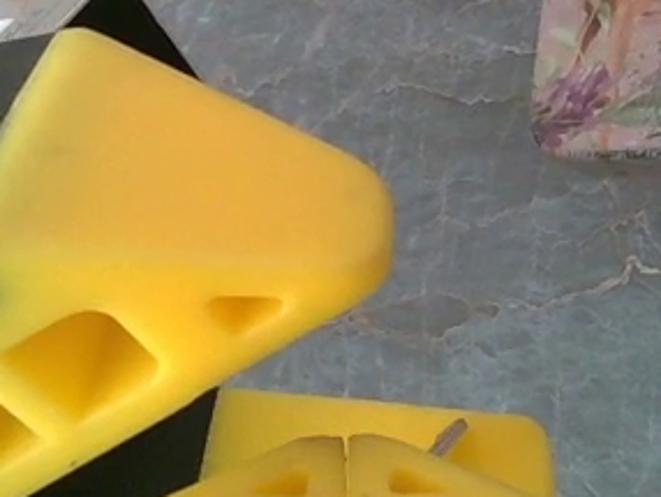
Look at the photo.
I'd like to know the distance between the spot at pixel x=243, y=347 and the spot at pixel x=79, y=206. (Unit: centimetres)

1.9 cm

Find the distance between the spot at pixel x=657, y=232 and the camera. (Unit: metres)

0.285 m

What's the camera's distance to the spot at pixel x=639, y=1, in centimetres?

20.5 cm

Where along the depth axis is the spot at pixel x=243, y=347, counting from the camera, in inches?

3.3 in

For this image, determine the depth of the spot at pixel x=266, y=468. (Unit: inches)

3.4 in

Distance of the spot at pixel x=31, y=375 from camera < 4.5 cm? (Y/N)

N

